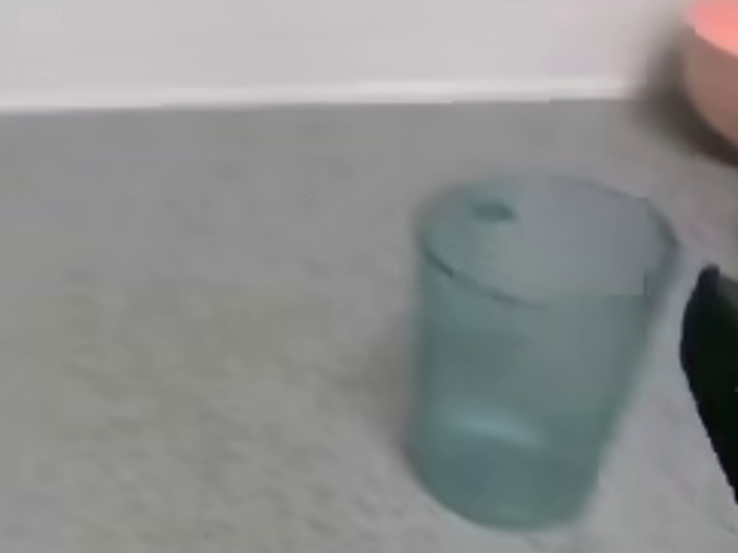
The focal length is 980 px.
Question: Any idea how wide the cup at [533, 353] is?
Answer: 7.5 cm

Question: If you measured the cup at [533, 353] with a tape, what would you get along its longest side?
Answer: 13.1 cm

